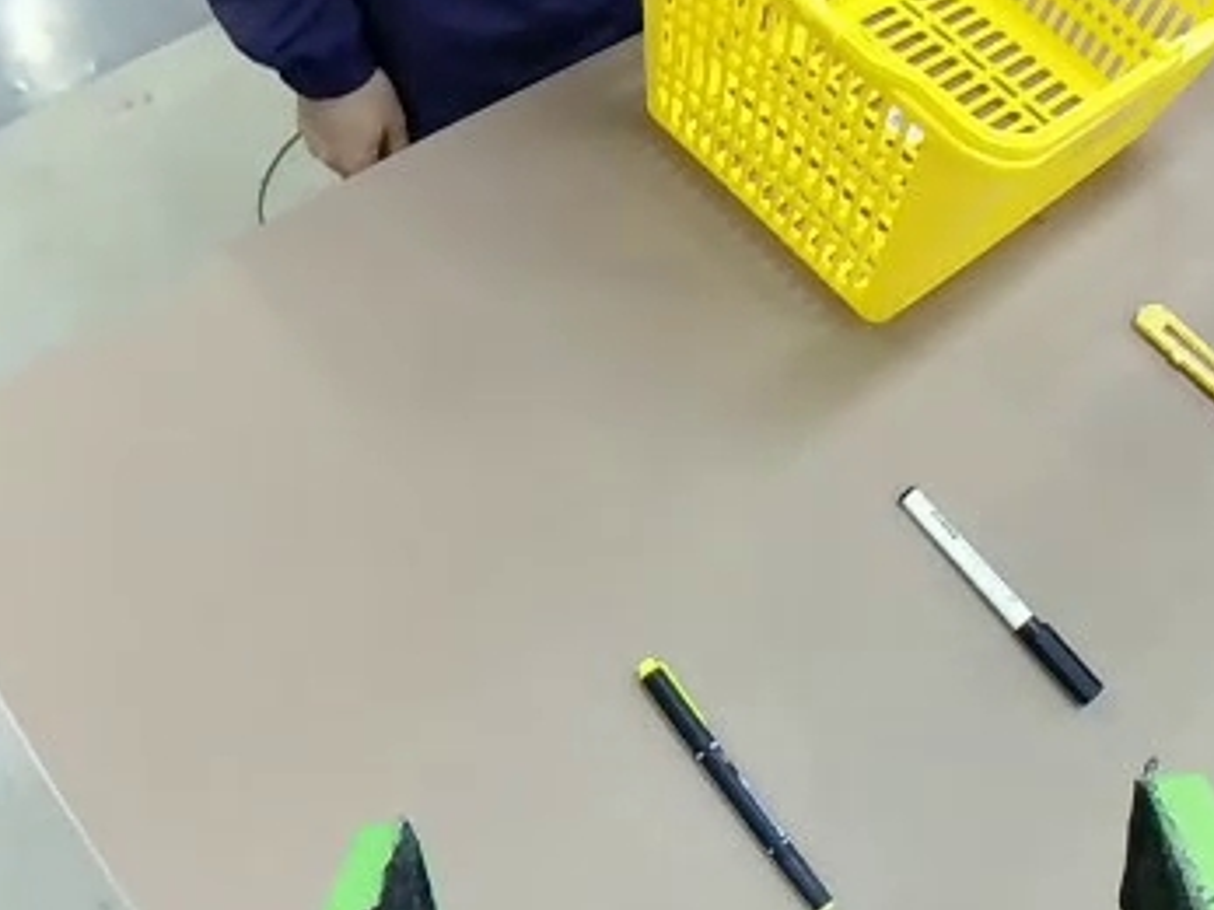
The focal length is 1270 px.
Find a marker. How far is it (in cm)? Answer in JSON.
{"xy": [1037, 635], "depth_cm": 58.8}
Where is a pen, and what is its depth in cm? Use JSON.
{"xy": [655, 680], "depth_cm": 54.5}
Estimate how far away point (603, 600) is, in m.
0.566
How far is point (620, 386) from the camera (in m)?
0.622
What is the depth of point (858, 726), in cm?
55.8
